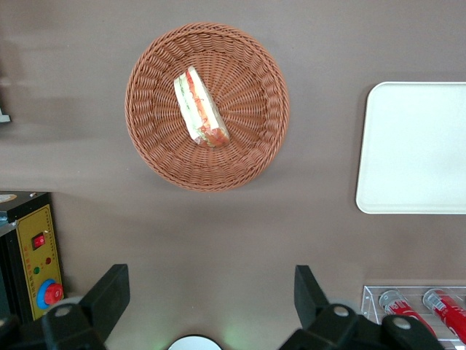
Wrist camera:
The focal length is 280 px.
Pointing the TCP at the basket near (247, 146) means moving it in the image up.
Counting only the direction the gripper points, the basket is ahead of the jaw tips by 41 cm.
